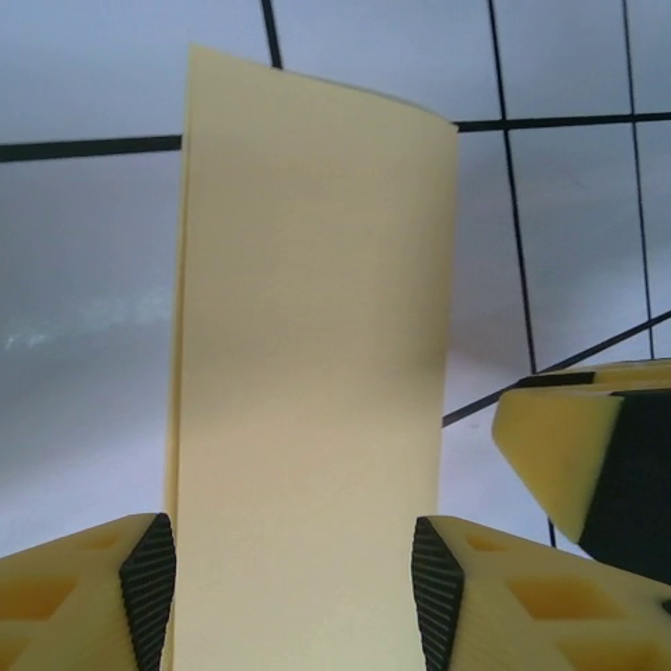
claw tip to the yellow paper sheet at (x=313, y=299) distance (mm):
83
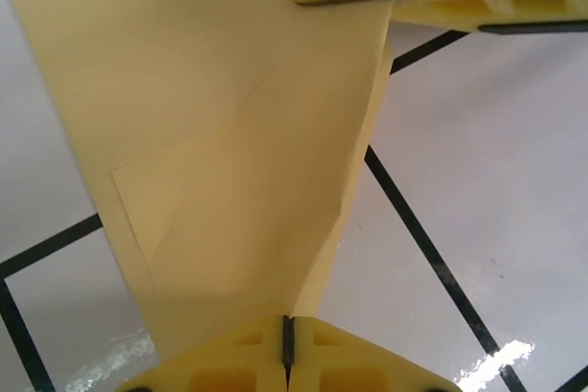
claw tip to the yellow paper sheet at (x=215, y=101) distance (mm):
67
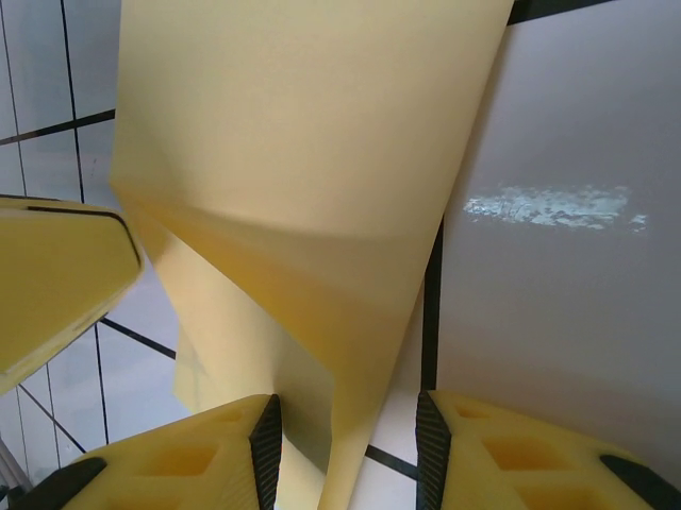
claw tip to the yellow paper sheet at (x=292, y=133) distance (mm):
70
